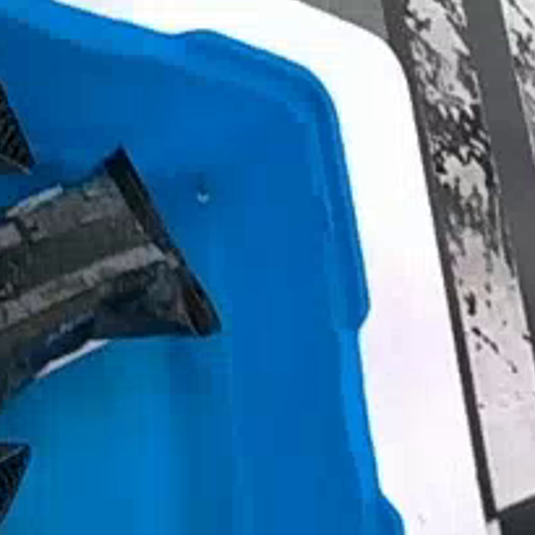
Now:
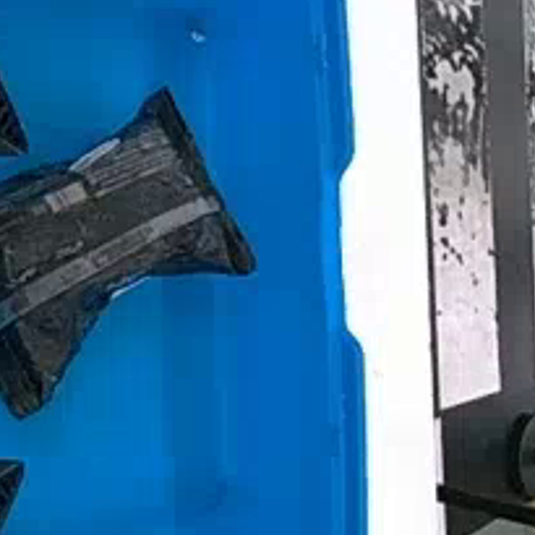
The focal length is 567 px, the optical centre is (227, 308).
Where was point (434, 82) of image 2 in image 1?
[444, 177]
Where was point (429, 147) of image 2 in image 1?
[447, 240]
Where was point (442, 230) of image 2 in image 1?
[472, 320]
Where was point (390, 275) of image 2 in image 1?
[423, 404]
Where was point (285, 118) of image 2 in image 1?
[294, 271]
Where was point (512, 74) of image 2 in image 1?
[521, 162]
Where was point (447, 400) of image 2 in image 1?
[503, 499]
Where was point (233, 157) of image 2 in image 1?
[245, 310]
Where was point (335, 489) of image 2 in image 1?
out of view
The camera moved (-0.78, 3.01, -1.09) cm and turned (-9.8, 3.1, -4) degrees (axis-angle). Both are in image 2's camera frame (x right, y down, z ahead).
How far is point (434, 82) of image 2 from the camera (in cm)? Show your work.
In image 1: (444, 177)
Lens distortion: small
Without the rotation = (444, 177) rotated by (9.8, -3.1, 4) degrees = (432, 89)
Parallax in y = 89 - 82 = 7 px, too small to triangulate
Depth by eye ≈ 180.5 cm
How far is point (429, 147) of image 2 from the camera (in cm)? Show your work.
In image 1: (447, 240)
Lens distortion: small
Without the rotation = (447, 240) rotated by (9.8, -3.1, 4) degrees = (427, 156)
Parallax in y = 156 - 147 = 9 px, too small to triangulate
Depth by eye ≈ 178.0 cm
